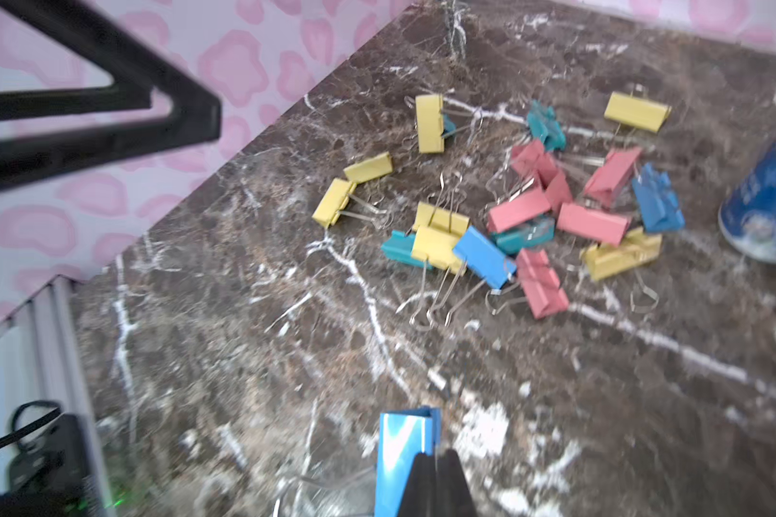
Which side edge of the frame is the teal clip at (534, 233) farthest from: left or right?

left

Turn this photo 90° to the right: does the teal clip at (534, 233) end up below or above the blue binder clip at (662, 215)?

above

